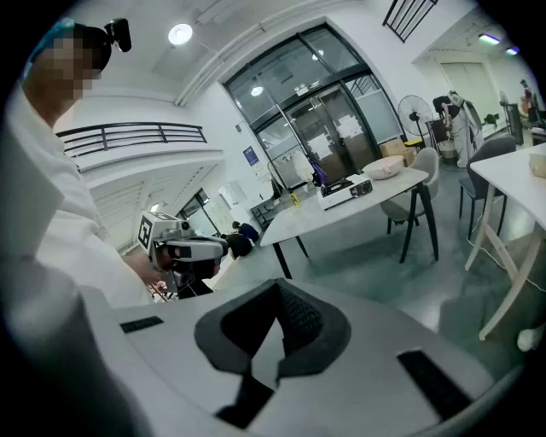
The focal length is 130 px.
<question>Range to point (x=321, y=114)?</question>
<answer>Roughly 253 centimeters from the viewpoint.</answer>
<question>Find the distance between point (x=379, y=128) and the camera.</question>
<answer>About 225 centimeters.</answer>
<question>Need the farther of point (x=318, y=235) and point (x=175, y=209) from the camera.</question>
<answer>It's point (x=175, y=209).</answer>
